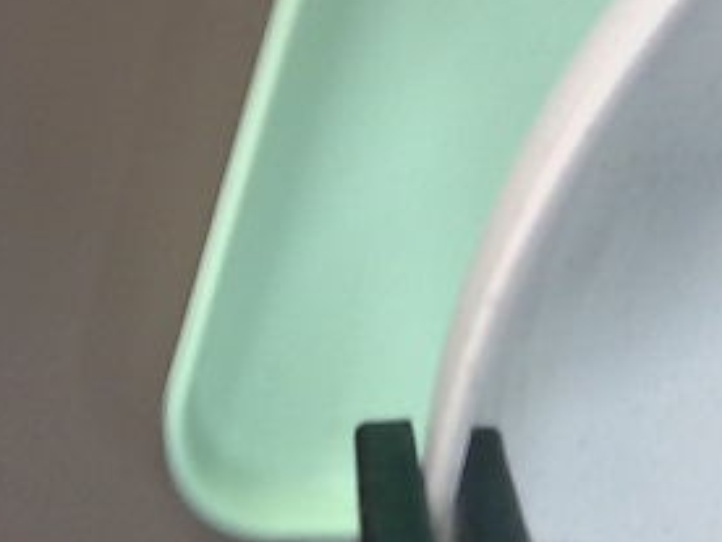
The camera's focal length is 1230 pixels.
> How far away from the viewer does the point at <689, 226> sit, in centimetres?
around 16.0 cm
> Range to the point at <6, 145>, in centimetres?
around 22.8 cm
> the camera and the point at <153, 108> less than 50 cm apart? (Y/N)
Y
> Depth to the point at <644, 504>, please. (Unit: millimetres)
around 187 mm
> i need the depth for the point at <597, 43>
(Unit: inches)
around 5.3 in
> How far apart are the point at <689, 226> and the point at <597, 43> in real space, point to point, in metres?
around 0.036 m
